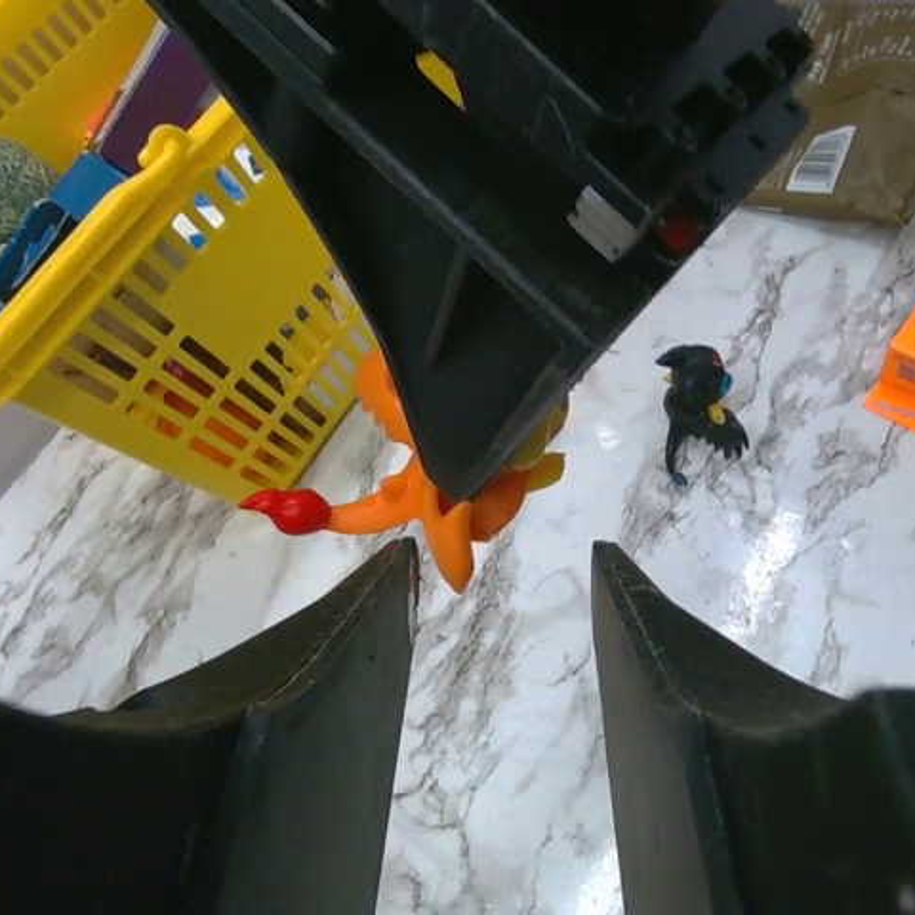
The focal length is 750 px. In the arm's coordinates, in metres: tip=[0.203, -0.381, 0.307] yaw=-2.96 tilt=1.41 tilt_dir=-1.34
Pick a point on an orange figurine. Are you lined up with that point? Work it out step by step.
Orange figurine: at (456, 525)
Where the gripper would land if lowered vertically: (673, 769)
Error right in the picture: about -0.019 m
Error up in the picture: about 0.021 m
Picture right, in the arm's axes = (cos(yaw), sin(yaw)) = (cos(-2.96), sin(-2.96)) = (-0.984, -0.181)
Picture up, in the arm's axes = (-sin(yaw), cos(yaw)) = (0.181, -0.984)
Move = error right * picture right + error up * picture up = -0.019 * (-0.984, -0.181) + 0.021 * (0.181, -0.984) = (0.022, -0.017) m
New position = tip + move = (0.203, -0.381) + (0.022, -0.017) = (0.225, -0.398) m
Distance to move = sqrt(0.022^2 + (-0.017)^2) = 0.028 m
Lined up (within 0.02 m)? 0.028 >= 0.02, so no
